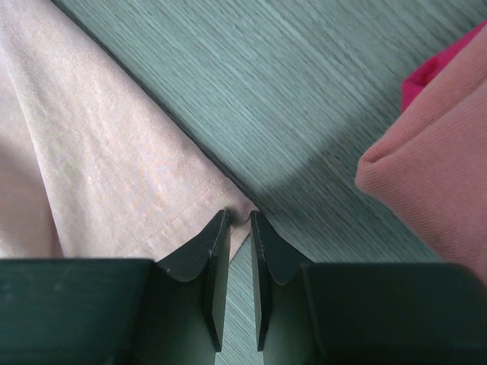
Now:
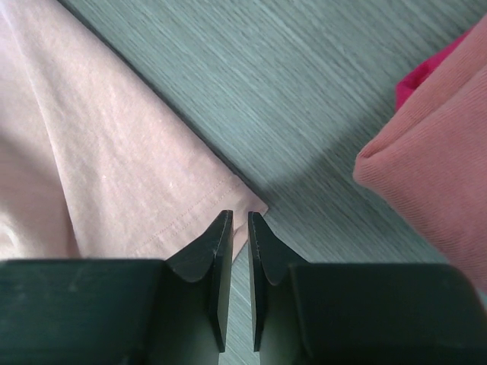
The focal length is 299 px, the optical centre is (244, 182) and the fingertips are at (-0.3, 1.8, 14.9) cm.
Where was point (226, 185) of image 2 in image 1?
[217, 188]
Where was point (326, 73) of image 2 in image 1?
[325, 69]
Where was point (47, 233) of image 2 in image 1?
[29, 238]
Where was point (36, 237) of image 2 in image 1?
[17, 242]
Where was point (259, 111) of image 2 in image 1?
[254, 110]
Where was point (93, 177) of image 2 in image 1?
[78, 179]
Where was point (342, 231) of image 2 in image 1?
[340, 238]
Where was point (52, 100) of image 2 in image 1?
[33, 97]
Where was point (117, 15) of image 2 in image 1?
[103, 6]
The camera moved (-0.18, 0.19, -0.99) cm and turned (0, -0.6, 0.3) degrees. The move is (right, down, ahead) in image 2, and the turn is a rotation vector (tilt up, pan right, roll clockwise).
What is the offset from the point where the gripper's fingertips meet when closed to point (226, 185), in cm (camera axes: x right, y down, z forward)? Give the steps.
In image 1: (217, 188)
Lens distortion: small
With the camera's turn undone = (217, 188) rotated by (0, 0.6, -0.3) degrees = (220, 188)
Shift in x = 220 - 226 = -6 px, too small to triangulate
Depth ≈ 16.7 cm
Right of the camera = (x - centre x) × depth / focal length = (226 - 244) × 16.7 / 299 = -1.0 cm
Down from the camera = (y - centre y) × depth / focal length = (185 - 182) × 16.7 / 299 = 0.2 cm
Offset = (right, down, depth) - fingertips = (-1.0, 0.2, 16.7) - (-0.3, 1.8, 14.9) = (-0.7, -1.6, 1.8) cm
Would the fingertips close on that exact spot? no
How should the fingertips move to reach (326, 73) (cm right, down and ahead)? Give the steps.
In image 1: (325, 69)
Lens distortion: small
With the camera's turn undone = (325, 69) rotated by (0, 0.6, -0.3) degrees = (328, 68)
Shift in y = 68 - 73 = -5 px, too small to triangulate
Depth ≈ 13.9 cm
Right of the camera = (x - centre x) × depth / focal length = (326 - 244) × 13.9 / 299 = 3.8 cm
Down from the camera = (y - centre y) × depth / focal length = (73 - 182) × 13.9 / 299 = -5.1 cm
Offset = (right, down, depth) - fingertips = (3.8, -5.1, 13.9) - (-0.3, 1.8, 14.9) = (4.1, -6.9, -1.0) cm
Would the fingertips close on that exact spot? no
